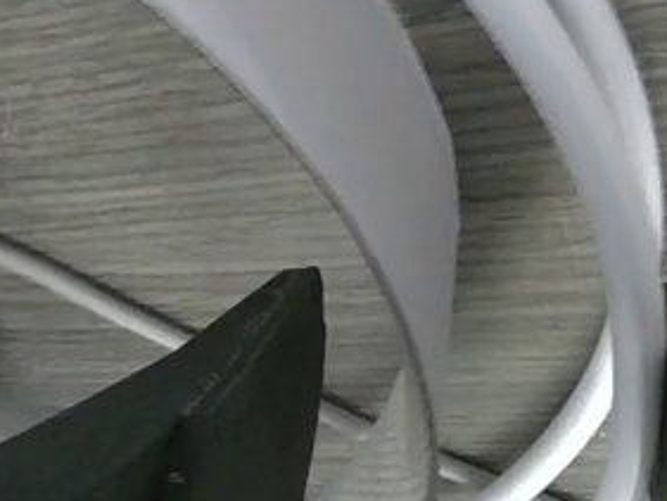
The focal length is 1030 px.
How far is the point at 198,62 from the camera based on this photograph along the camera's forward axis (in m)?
0.157

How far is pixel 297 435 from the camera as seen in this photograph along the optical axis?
13.0cm

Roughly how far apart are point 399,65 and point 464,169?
0.085 feet

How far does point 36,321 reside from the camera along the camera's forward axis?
8.23 inches

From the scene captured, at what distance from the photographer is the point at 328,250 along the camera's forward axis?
0.171 m

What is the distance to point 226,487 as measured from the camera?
98mm

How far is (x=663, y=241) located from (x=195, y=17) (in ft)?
0.264

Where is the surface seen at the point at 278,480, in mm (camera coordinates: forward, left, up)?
(120, 6, -26)

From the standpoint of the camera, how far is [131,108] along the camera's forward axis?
167mm

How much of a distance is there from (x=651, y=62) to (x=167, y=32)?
2.80 inches

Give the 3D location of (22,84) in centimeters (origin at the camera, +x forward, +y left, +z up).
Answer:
(17.2, 4.9, 2.7)

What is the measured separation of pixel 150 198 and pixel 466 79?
0.062 m

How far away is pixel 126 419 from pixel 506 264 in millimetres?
79

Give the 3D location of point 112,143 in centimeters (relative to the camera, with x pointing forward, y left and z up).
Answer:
(17.3, 3.5, 1.8)

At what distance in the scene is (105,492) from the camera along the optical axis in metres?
0.075

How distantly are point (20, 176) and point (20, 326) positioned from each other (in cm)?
3.8

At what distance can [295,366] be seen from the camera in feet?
0.425

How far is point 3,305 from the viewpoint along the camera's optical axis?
0.209 meters
